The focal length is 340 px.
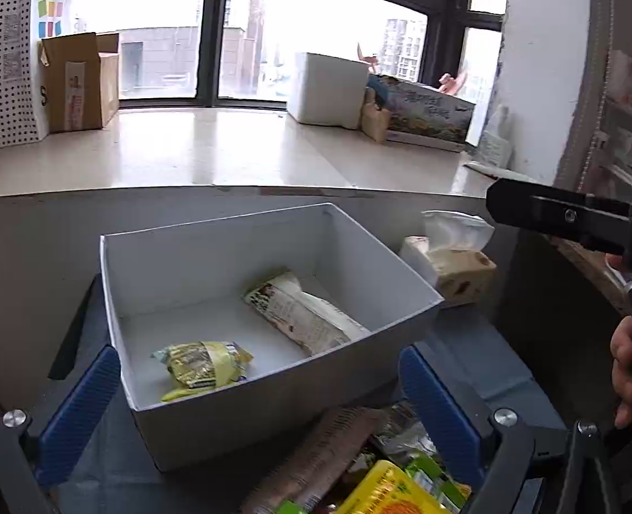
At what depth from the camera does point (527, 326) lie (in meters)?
0.989

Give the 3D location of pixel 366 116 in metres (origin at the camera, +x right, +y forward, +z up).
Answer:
(0.132, 0.781, 0.342)

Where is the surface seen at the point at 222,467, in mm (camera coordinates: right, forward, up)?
(-75, 251, -189)

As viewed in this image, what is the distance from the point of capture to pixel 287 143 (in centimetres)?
61.8

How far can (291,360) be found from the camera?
1.195 feet

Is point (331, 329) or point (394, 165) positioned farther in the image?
point (394, 165)

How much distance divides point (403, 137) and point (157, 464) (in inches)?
32.63

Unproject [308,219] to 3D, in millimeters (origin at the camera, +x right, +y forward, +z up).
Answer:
(-9, 436, 48)

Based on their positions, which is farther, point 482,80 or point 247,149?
point 482,80

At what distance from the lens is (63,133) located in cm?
51.9

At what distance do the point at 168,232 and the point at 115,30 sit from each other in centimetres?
74.1

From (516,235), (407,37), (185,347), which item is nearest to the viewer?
(185,347)

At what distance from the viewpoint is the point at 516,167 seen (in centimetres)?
75.8

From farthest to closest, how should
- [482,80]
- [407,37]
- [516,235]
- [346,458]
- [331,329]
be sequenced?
[407,37] > [482,80] > [516,235] > [331,329] > [346,458]

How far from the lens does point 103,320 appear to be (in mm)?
349

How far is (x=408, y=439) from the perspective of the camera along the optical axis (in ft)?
0.884

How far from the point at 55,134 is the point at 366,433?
742 millimetres

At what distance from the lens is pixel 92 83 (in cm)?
50.0

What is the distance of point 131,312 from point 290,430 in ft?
0.755

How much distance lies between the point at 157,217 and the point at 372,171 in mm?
359

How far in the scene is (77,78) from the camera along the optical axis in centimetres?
47.9

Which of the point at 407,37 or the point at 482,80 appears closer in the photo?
the point at 482,80

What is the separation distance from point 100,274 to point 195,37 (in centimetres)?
69.7
